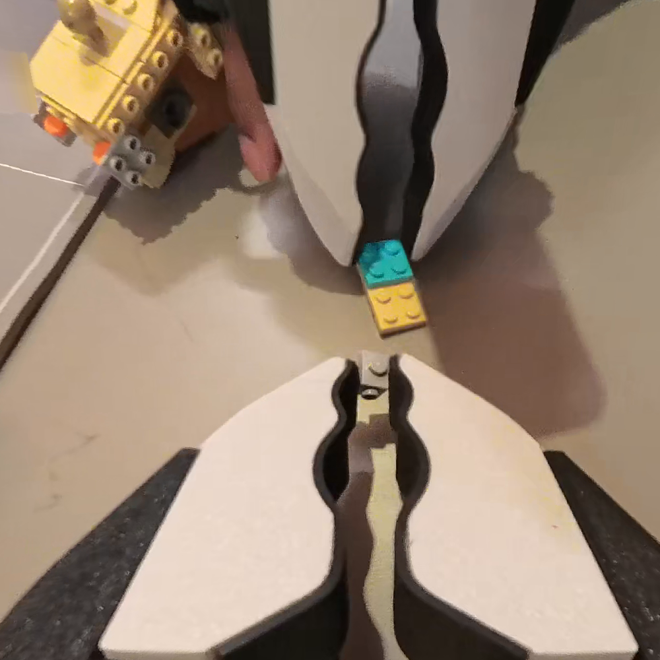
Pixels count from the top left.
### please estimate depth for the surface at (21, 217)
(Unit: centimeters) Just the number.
21.3

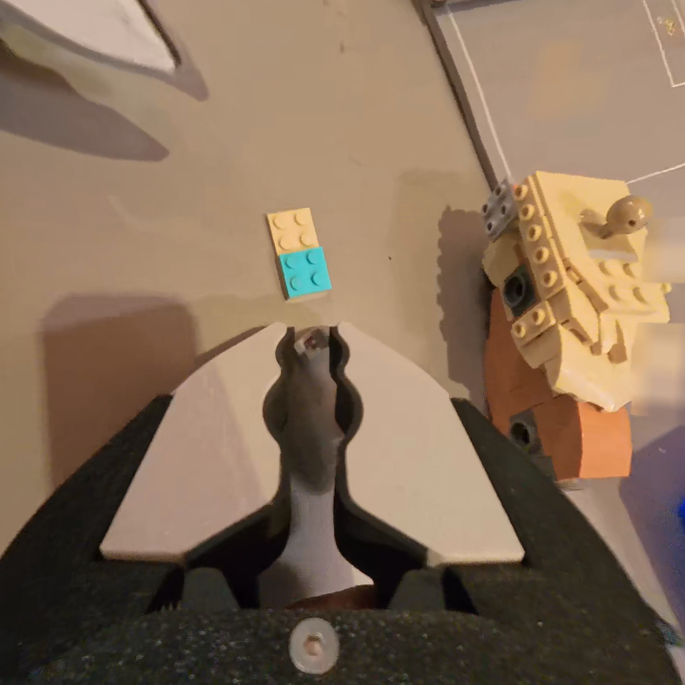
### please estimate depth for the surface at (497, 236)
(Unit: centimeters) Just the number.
15.0

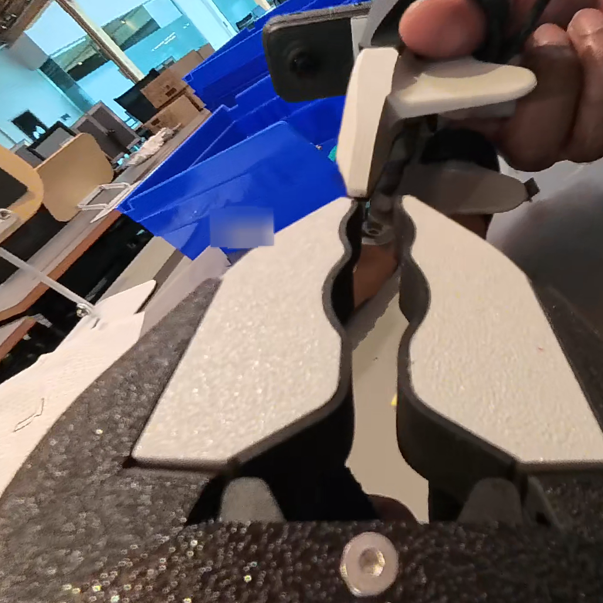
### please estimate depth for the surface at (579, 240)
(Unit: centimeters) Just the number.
21.4

